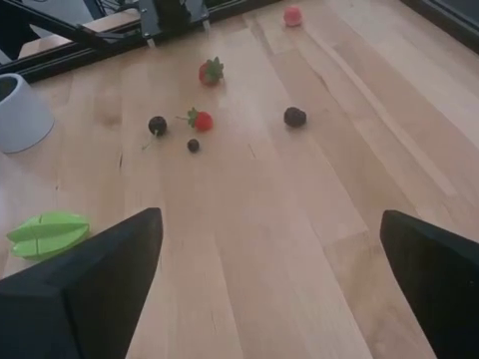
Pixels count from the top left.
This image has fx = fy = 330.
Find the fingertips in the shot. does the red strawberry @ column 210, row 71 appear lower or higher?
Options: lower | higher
higher
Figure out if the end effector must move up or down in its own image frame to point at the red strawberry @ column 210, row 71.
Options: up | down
up
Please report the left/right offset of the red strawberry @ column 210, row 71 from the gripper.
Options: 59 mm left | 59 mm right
59 mm left
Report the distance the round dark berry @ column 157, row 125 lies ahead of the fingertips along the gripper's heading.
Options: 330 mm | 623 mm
330 mm
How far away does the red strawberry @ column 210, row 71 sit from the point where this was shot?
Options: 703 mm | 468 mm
468 mm
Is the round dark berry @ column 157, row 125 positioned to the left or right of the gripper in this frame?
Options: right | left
left
